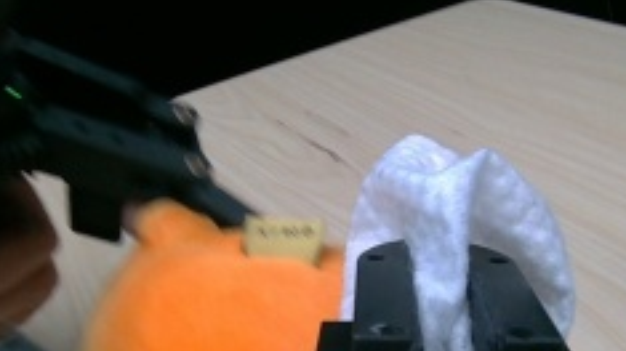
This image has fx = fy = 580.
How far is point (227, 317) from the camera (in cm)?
11.9
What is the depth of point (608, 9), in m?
1.50
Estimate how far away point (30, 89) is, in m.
0.17
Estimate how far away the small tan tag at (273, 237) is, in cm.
15.4
